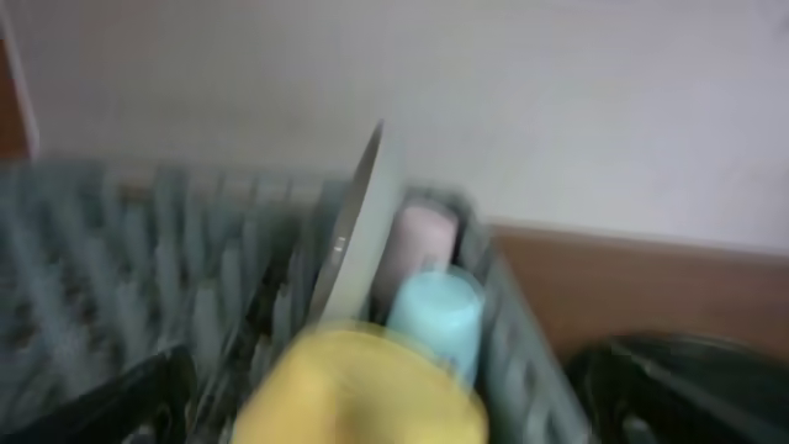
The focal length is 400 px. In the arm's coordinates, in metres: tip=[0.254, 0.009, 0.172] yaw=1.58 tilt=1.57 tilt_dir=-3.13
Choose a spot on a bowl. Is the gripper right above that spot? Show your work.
Bowl: at (369, 395)
Where the gripper would land: below the picture
Gap right in the picture: about -0.003 m
Gap up in the picture: about 0.045 m
Picture right, in the arm's axes = (cos(yaw), sin(yaw)) = (cos(1.58), sin(1.58)) = (-0.009, 1.000)
Picture up, in the arm's axes = (-sin(yaw), cos(yaw)) = (-1.000, -0.009)
Move = gap right * picture right + gap up * picture up = -0.003 * (-0.009, 1.000) + 0.045 * (-1.000, -0.009) = (-0.045, -0.003) m
Goal = tip + move = (0.254, 0.009) + (-0.045, -0.003) = (0.209, 0.006) m
Distance to move = sqrt((-0.045)^2 + (-0.003)^2) = 0.045 m
Lined up (within 0.02 m)? 0.045 >= 0.02, so no
